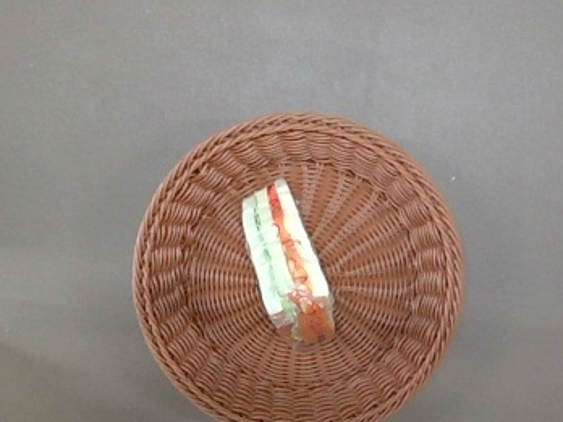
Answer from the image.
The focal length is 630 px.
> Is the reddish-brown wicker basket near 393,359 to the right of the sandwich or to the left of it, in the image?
Right
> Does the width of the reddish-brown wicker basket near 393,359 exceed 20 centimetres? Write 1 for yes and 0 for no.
1
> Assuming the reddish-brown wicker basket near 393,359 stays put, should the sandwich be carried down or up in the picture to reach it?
Down
